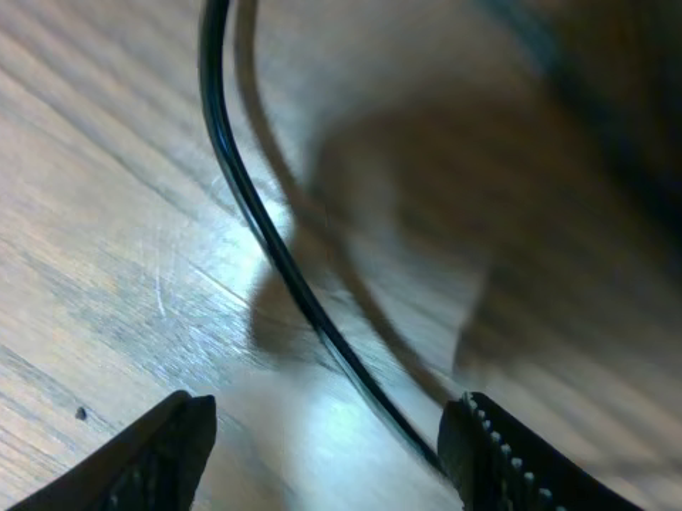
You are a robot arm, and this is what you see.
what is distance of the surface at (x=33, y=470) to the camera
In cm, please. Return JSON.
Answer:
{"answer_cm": 14.5}
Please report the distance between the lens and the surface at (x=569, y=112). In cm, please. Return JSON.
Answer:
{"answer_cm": 8.6}
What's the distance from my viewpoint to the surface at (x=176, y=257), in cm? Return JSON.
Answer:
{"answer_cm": 10.9}
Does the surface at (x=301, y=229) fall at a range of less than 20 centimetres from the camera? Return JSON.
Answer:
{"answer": true}
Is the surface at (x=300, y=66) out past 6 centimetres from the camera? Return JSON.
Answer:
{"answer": true}
